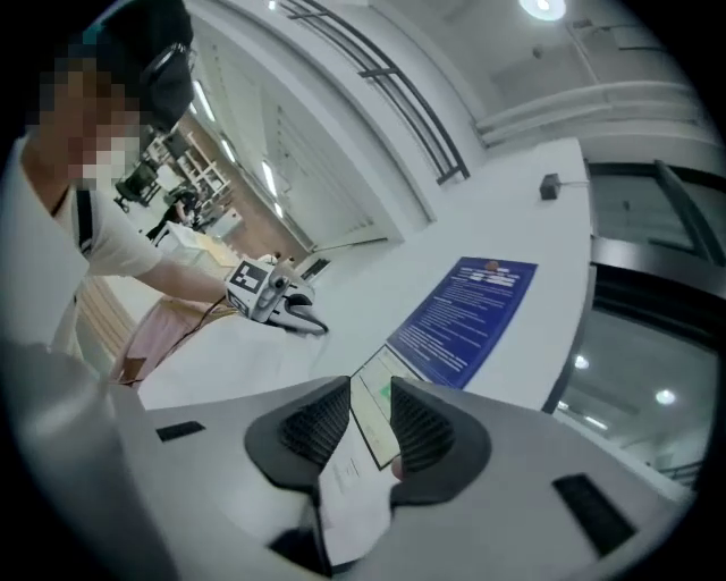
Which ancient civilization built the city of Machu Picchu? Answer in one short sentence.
Machu Picchu was built by the Inca.
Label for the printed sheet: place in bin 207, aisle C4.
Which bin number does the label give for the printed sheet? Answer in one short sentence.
The label says bin 207.
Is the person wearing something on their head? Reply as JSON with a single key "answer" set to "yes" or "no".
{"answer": "yes"}
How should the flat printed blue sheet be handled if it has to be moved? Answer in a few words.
By its edges, without creasing it
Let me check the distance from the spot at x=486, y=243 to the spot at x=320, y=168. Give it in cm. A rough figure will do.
Around 207 centimeters
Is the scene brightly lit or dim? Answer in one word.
Bright
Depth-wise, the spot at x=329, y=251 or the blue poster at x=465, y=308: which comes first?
The blue poster at x=465, y=308
